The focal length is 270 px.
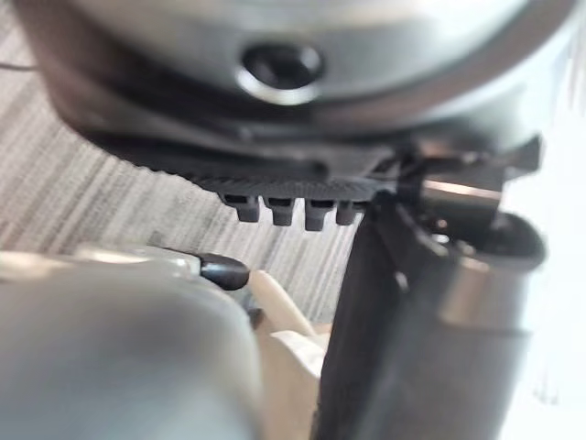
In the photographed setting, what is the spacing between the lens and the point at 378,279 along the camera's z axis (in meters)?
0.05

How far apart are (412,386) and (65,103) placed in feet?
0.26

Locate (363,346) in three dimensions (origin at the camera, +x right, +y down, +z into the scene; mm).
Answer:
(11, 21, 50)

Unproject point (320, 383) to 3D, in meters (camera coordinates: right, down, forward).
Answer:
(0.003, 0.035, 0.063)

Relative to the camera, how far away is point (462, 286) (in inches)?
1.55

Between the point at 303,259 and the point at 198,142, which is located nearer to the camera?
the point at 198,142

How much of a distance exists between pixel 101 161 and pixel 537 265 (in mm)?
612

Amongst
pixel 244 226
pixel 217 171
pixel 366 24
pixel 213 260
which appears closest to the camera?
pixel 366 24

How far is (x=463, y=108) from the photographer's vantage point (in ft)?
0.14

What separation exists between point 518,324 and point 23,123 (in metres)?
0.68

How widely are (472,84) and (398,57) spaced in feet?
0.04

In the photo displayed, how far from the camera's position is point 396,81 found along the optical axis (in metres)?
0.04

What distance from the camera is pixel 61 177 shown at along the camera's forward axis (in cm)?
46.4

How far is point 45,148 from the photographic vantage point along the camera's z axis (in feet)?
1.49

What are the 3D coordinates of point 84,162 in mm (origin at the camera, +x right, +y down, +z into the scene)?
(-390, -124, 475)

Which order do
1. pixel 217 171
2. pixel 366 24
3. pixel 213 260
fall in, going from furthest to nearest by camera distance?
pixel 213 260, pixel 217 171, pixel 366 24

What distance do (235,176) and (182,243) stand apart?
519 millimetres

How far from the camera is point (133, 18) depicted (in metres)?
0.04

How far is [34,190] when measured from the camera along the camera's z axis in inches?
17.75

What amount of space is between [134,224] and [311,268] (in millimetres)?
368

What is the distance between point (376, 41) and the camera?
0.04 meters

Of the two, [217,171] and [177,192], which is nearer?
[217,171]
